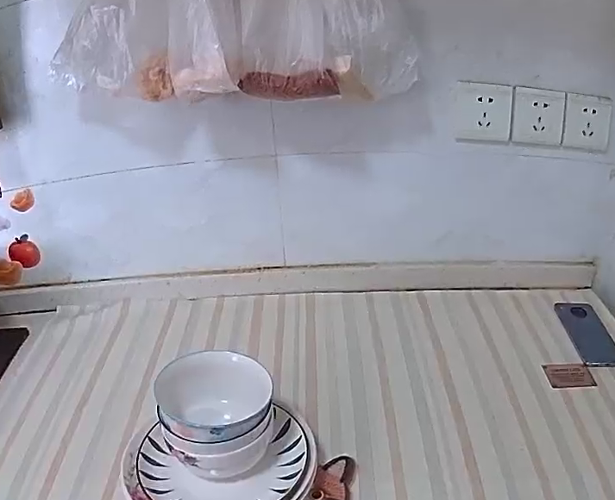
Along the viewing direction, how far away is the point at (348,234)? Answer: 0.797 m
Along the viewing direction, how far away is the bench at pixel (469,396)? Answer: 0.604 m
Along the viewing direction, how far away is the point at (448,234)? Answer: 0.797 m
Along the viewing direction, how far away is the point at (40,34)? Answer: 0.631 m
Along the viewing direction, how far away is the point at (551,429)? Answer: 0.550 m
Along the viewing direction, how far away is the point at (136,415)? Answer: 0.593 m
